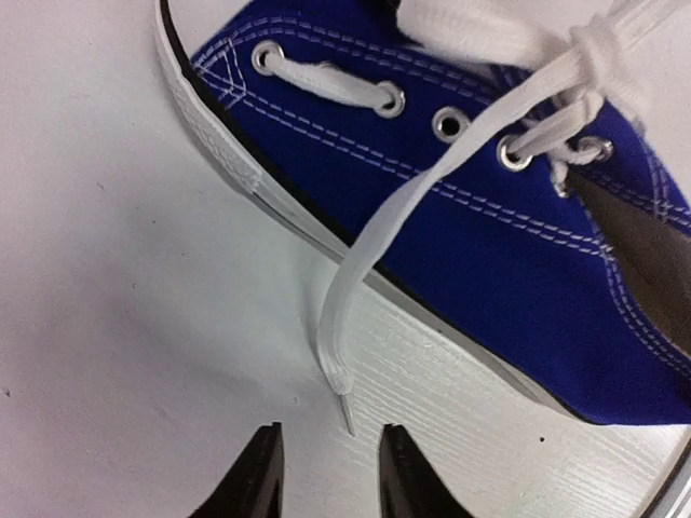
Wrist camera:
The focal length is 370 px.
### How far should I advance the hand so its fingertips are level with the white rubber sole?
About 4 cm.

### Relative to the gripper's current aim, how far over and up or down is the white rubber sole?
2 cm to the left; 6 cm up.

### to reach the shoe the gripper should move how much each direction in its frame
4 cm to the right; 6 cm up; 2 cm forward.

